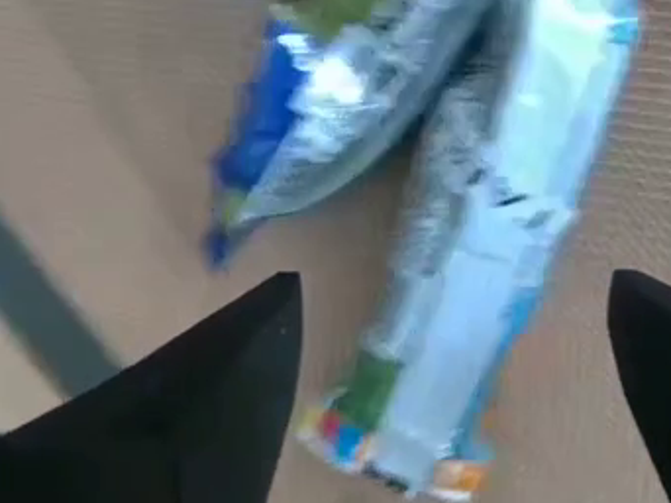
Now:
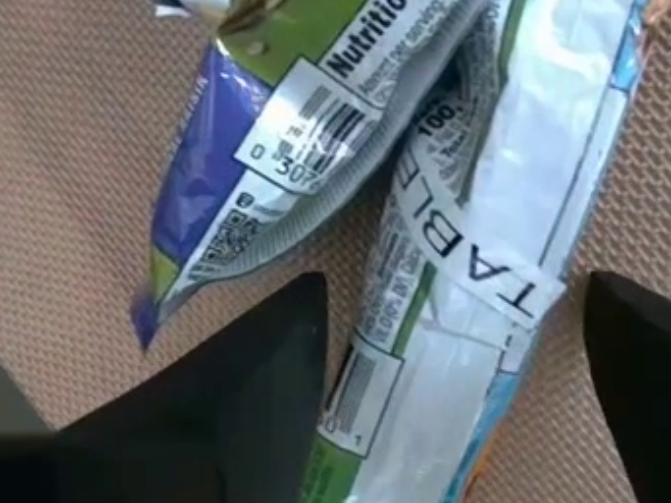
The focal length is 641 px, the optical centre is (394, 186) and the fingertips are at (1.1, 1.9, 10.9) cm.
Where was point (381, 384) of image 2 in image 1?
[415, 300]
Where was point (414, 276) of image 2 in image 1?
[444, 206]
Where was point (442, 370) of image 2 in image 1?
[468, 287]
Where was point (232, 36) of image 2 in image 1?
[290, 5]
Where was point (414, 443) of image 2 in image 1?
[443, 356]
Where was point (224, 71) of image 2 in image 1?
[281, 35]
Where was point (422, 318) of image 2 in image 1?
[451, 242]
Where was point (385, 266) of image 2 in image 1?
[418, 199]
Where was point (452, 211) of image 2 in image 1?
[476, 149]
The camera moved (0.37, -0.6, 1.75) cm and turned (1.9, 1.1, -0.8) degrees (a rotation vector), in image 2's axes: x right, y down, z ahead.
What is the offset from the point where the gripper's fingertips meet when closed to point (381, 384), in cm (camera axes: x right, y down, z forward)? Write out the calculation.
In image 1: (415, 300)
Lens distortion: small
Without the rotation = (415, 300) rotated by (-1.9, -1.1, 0.8) degrees = (401, 322)
Disparity in y = 322 - 384 = -62 px
Pixels from centre = 322 - 186 = 136 px
Depth = (focal length × move down - pixels from centre × move ahead) / disparity = (641 × (-0.6) - 136 × 1.75) / (-62) = (-384.6 - 238) / (-62) = -622.6 / (-62) = 10.0 cm
Right of the camera = (x - centre x) × depth / focal length = (381 - 394) × 10.0 / 641 = -0.2 cm
Down from the camera = (y - centre y) × depth / focal length = (384 - 186) × 10.0 / 641 = 3.1 cm
From the fingertips = (right, down, depth) - fingertips = (-0.2, 3.1, 10.0) - (1.1, 1.9, 10.9) = (-1.3, 1.2, -0.9) cm
Between the fingers? yes
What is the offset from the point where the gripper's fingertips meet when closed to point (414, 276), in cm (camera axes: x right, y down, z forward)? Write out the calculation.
In image 1: (444, 206)
Lens distortion: small
Without the rotation = (444, 206) rotated by (-1.9, -1.1, 0.8) degrees = (431, 228)
Disparity in y = 228 - 276 = -48 px
Pixels from centre = 228 - 186 = 42 px
Depth = (focal length × move down - pixels from centre × move ahead) / disparity = (641 × (-0.6) - 42 × 1.75) / (-48) = (-384.6 - 73.5) / (-48) = -458.1 / (-48) = 9.5 cm
Right of the camera = (x - centre x) × depth / focal length = (414 - 394) × 9.5 / 641 = 0.3 cm
Down from the camera = (y - centre y) × depth / focal length = (276 - 186) × 9.5 / 641 = 1.3 cm
From the fingertips = (right, down, depth) - fingertips = (0.3, 1.3, 9.5) - (1.1, 1.9, 10.9) = (-0.8, -0.6, -1.4) cm
Between the fingers? yes
